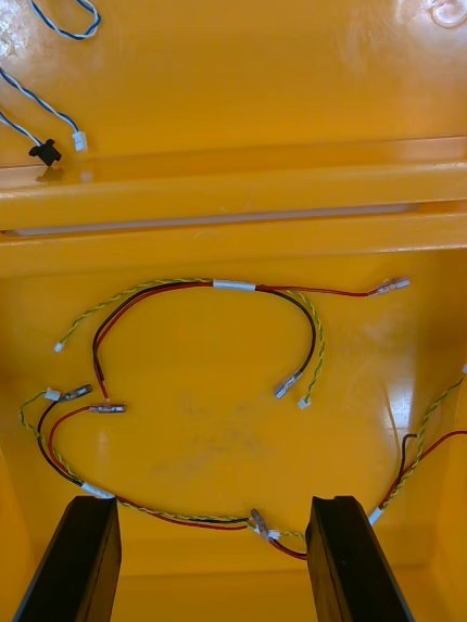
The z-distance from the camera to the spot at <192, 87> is 7.8 in.
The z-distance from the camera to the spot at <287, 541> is 12.6 in.
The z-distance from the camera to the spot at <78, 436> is 10.9 in.
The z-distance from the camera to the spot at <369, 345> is 10.2 in.
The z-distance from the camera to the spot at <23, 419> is 10.6 in.
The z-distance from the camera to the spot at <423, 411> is 11.0 in.
